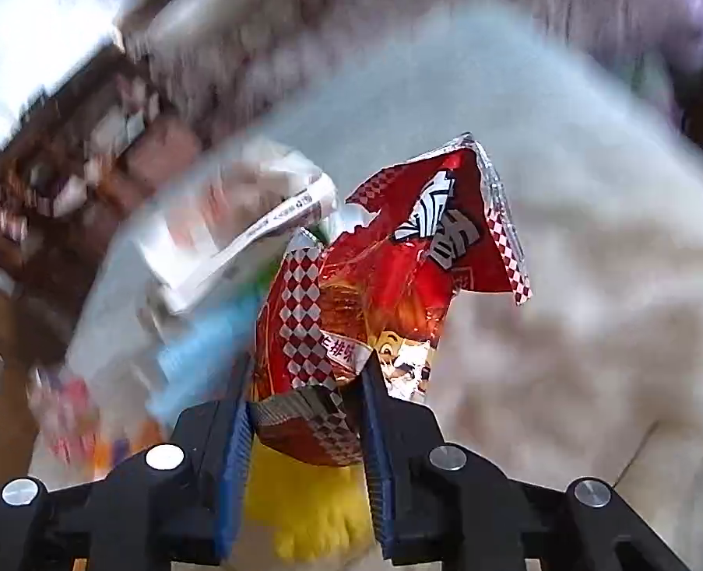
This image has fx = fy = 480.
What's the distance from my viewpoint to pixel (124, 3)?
approximately 2773 mm
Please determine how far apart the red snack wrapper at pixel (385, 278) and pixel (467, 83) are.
approximately 216 mm
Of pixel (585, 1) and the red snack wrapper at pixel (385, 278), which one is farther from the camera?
pixel (585, 1)
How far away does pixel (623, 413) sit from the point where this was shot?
approximately 127 mm
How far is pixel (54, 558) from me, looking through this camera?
approximately 60 mm
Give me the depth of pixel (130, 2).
approximately 2790 mm
